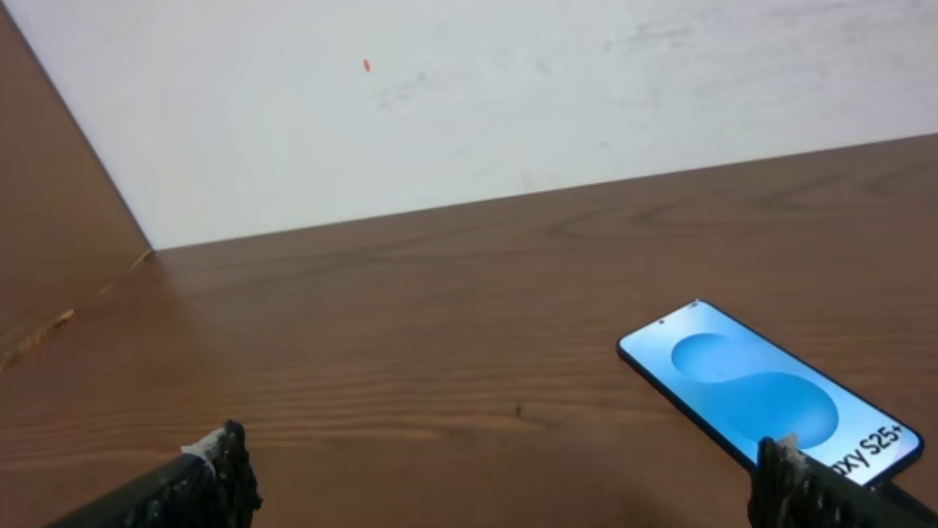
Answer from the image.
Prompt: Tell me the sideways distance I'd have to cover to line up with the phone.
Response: right 0.136 metres

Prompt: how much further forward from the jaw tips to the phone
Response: around 0.168 metres

